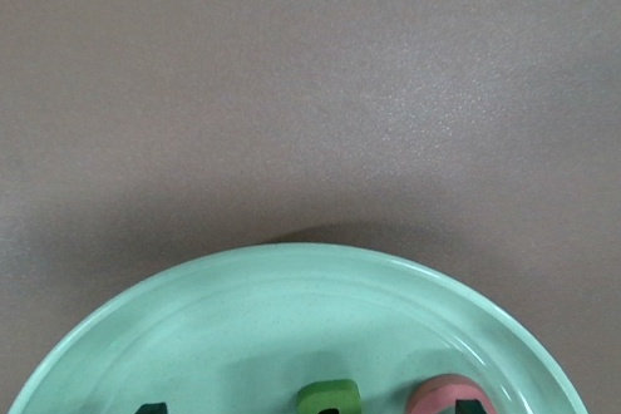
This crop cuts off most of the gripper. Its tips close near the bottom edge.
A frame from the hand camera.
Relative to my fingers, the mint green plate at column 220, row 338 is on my left.
